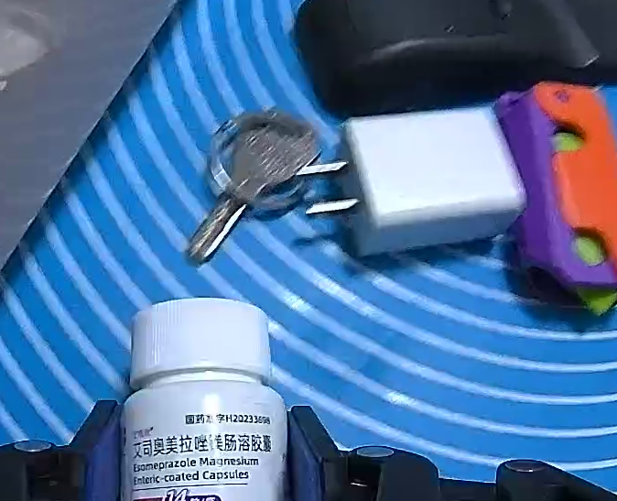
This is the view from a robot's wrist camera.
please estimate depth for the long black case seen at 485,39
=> about 220 mm
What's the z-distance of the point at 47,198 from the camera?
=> about 197 mm
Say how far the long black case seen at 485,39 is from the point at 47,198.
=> about 152 mm
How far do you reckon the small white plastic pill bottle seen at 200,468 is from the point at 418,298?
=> about 99 mm
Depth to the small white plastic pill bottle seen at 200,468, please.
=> about 119 mm
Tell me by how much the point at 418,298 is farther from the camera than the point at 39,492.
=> about 107 mm
